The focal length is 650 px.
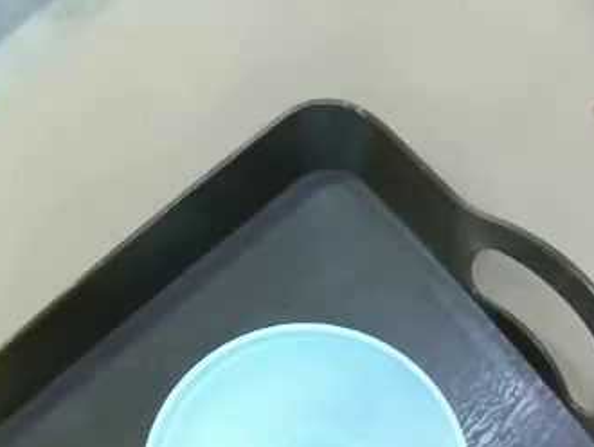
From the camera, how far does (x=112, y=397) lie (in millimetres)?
279

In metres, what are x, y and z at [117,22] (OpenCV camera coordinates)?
(-0.101, -0.119, 0.360)

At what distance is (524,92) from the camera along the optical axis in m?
0.307

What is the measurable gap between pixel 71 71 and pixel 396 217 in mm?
202

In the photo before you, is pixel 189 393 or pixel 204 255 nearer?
pixel 189 393

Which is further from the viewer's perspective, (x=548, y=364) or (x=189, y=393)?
(x=548, y=364)

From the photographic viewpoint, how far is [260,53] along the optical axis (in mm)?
337

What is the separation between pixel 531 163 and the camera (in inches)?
11.60

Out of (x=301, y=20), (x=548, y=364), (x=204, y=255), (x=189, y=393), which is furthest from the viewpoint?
(x=301, y=20)

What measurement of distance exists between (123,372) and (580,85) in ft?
0.857

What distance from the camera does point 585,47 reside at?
31.2cm

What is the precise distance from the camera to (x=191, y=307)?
28.9cm

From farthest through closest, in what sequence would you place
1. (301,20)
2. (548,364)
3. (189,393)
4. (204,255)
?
(301,20), (204,255), (548,364), (189,393)

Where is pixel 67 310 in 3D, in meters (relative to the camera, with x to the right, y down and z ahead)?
(-0.102, 0.038, 0.276)

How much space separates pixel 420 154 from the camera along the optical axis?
30.4cm

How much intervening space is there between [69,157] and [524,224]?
23.0 centimetres

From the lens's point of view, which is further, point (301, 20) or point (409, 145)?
point (301, 20)

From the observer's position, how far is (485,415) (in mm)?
254

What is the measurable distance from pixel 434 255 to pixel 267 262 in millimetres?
74

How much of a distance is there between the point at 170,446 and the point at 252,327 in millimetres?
78

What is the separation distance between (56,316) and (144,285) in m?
0.042

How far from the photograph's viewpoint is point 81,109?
34.2 cm

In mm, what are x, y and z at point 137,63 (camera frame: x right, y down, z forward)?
(-86, -89, 346)
